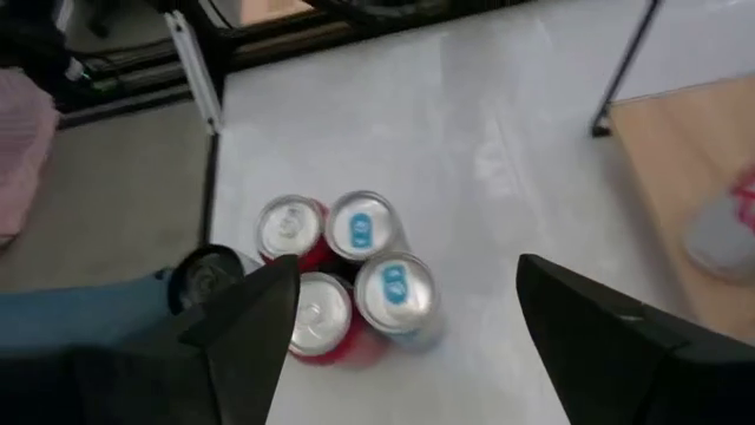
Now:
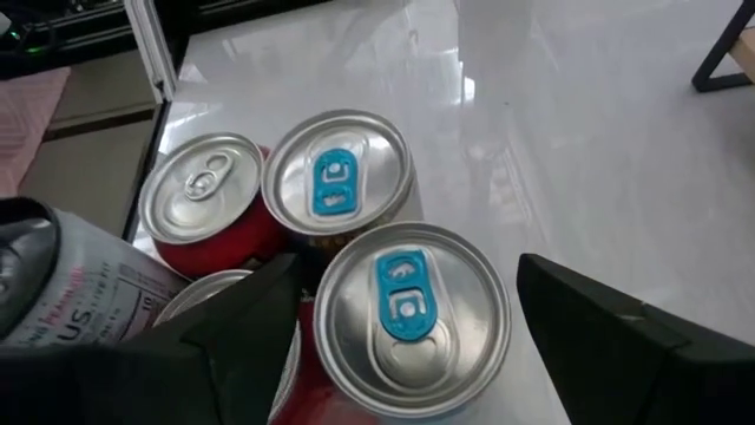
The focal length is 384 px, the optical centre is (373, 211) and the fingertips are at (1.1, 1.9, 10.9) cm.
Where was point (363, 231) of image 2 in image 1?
[376, 255]
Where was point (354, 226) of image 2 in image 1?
[371, 253]
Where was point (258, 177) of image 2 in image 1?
[320, 225]
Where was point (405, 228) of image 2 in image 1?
[395, 254]
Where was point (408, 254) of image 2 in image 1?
[396, 266]
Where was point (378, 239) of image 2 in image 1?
[382, 259]
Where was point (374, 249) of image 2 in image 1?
[381, 264]
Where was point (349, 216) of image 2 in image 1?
[369, 248]
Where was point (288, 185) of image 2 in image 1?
[337, 231]
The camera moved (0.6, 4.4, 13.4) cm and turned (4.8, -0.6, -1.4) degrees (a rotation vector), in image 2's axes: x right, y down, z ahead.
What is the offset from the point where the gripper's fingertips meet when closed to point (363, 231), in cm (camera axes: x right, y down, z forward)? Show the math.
Match in image 1: (376, 255)
Lens distortion: small
Without the rotation = (376, 255) rotated by (-4.8, 0.6, 1.4) degrees = (379, 288)
Disparity in y = 288 - 231 = 57 px
Pixels from centre = 288 - 211 = 77 px
Depth = (focal length * move down - pixels from centre * move ahead) / disparity = (384 * 4.4 - 77 * 13.4) / 57 = (1689.6 - 1031.8) / 57 = 657.8 / 57 = 11.5 cm
Right of the camera = (x - centre x) * depth / focal length = (363 - 373) * 11.5 / 384 = -0.3 cm
Down from the camera = (y - centre y) * depth / focal length = (231 - 211) * 11.5 / 384 = 0.6 cm
From the fingertips = (right, down, depth) - fingertips = (-0.3, 0.6, 11.5) - (1.1, 1.9, 10.9) = (-1.4, -1.3, 0.6) cm
Would closing now pinch that exact spot? maybe
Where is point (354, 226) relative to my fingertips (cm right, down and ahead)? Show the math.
Match in image 1: (371, 253)
Lens distortion: small
Without the rotation = (371, 253) rotated by (-4.8, 0.6, 1.4) degrees = (374, 286)
Disparity in y = 286 - 226 = 60 px
Pixels from centre = 286 - 211 = 75 px
Depth = (focal length * move down - pixels from centre * move ahead) / disparity = (384 * 4.4 - 75 * 13.4) / 60 = (1689.6 - 1005) / 60 = 684.6 / 60 = 11.4 cm
Right of the camera = (x - centre x) * depth / focal length = (354 - 373) * 11.4 / 384 = -0.6 cm
Down from the camera = (y - centre y) * depth / focal length = (226 - 211) * 11.4 / 384 = 0.4 cm
From the fingertips = (right, down, depth) - fingertips = (-0.6, 0.4, 11.4) - (1.1, 1.9, 10.9) = (-1.7, -1.5, 0.5) cm
Would closing now pinch that exact spot? maybe
